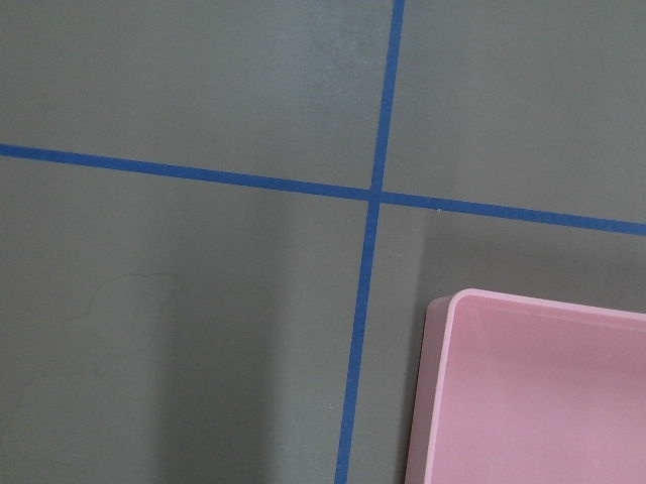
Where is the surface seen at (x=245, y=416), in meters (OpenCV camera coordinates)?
(-0.066, 0.149, 0.392)

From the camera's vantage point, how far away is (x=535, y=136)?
410 mm

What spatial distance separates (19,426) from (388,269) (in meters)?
0.34

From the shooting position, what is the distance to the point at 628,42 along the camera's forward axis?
416 mm

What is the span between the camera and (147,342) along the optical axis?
1.303 ft

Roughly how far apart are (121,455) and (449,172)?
36.8cm

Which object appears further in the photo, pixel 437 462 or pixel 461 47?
pixel 461 47

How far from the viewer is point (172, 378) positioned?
15.54 inches

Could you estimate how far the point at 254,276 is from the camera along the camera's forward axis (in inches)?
15.80

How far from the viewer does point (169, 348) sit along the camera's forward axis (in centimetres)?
39.7

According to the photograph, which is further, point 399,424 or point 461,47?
point 461,47

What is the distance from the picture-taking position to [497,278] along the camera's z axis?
401 mm

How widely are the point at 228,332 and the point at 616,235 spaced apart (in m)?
0.34

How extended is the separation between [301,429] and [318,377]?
0.04 metres

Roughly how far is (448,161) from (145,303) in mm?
289

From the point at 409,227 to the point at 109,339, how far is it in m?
0.27

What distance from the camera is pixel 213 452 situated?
1.280 ft

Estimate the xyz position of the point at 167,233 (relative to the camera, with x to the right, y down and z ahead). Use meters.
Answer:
(-0.136, -0.006, 0.404)

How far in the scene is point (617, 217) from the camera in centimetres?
40.5

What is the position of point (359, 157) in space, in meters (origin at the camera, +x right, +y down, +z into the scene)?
(0.031, -0.073, 0.409)
